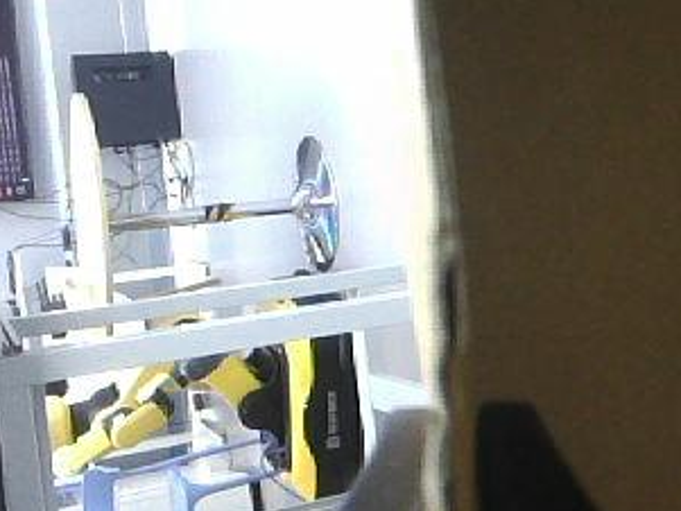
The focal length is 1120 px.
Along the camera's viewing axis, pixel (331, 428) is 3.47 meters out.
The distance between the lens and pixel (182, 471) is 3.87 meters.
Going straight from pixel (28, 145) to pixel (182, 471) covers 1.56 meters.
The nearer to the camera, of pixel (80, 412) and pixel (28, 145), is pixel (80, 412).
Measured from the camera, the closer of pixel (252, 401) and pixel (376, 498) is pixel (376, 498).
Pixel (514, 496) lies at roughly 0.09 meters from the camera.
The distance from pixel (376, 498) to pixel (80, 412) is 3.61 meters.
